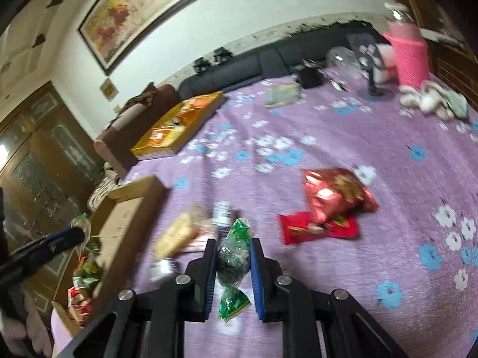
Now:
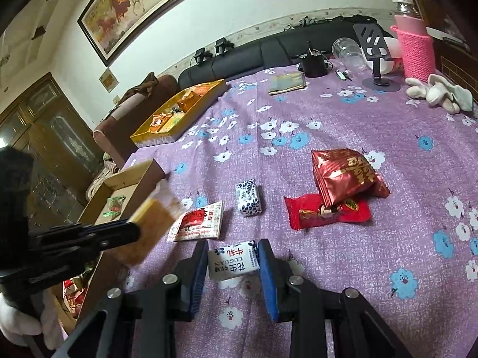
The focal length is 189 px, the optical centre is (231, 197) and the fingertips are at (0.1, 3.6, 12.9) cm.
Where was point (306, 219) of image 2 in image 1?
[297, 235]
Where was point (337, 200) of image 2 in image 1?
[326, 218]
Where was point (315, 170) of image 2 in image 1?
[306, 189]
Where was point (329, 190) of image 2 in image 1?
[318, 208]
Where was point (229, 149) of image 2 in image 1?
[226, 165]
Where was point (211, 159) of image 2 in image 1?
[210, 175]
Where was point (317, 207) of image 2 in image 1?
[307, 224]
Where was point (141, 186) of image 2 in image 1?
[143, 200]
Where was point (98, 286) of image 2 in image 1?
[105, 295]
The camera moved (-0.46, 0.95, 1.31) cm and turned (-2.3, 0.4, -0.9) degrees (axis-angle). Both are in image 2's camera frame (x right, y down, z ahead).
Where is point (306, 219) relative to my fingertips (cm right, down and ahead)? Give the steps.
In image 1: (297, 235)
Lens distortion: too large to triangulate
Depth ≈ 13.3 cm
Right of the camera ≈ 5.6 cm
Down from the camera ≈ 1.6 cm
From the fingertips = (right, down, depth) − fingertips = (5.6, 1.6, 13.3) − (0.1, 3.6, 12.9) = (5.5, -2.0, 0.4) cm
Is that point where the fingertips would close? no
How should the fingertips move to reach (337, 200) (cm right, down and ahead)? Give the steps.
In image 1: (326, 218)
Lens distortion: too large to triangulate
Depth ≈ 12.3 cm
Right of the camera ≈ 7.7 cm
Down from the camera ≈ 0.2 cm
From the fingertips = (right, down, depth) − fingertips = (7.7, 0.2, 12.3) − (0.1, 3.6, 12.9) = (7.6, -3.4, -0.6) cm
Is that point where the fingertips would close? no
